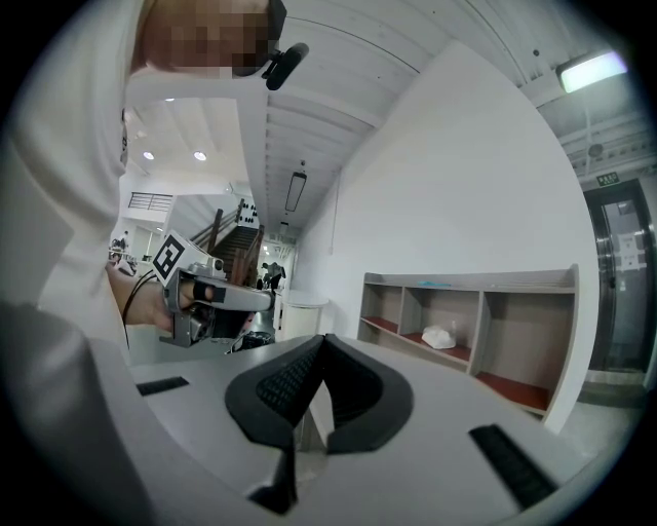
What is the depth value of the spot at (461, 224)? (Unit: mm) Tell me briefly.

It's about 504 mm away.

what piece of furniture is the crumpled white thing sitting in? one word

shelf

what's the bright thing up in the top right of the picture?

It's a ceiling light that's switched on.

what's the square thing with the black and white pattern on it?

a fiducial marker tag

